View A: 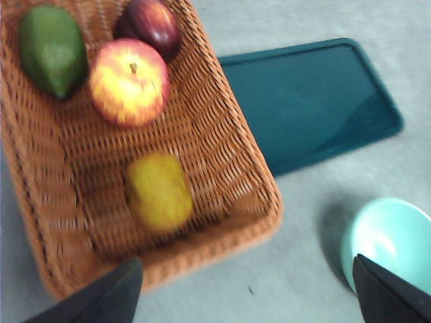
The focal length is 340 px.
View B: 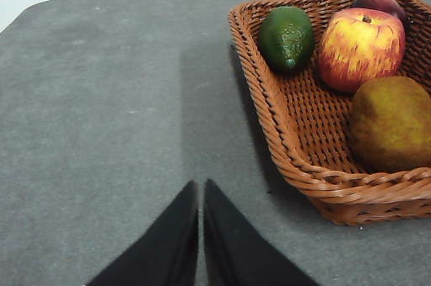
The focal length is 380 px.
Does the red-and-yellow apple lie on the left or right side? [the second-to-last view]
left

